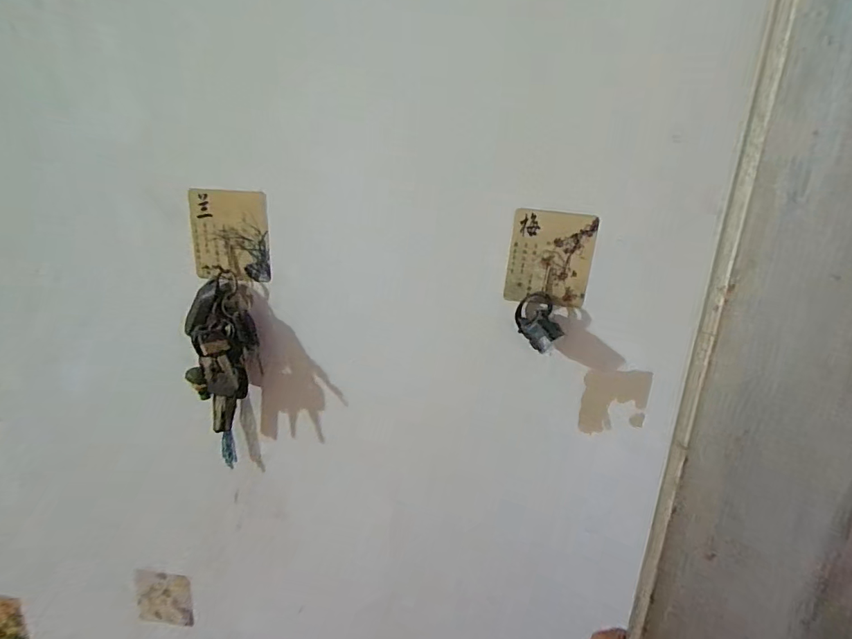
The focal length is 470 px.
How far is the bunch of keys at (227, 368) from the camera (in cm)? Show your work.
Edges: (223, 270), (228, 467)
True span ≈ 19.2 cm
Span in the image = √((228 − 223)² + (467 − 270)²) = 197 px
Depth = focal length × true span / span in the image = 470 × 19.2 / 197 = 45.8 cm
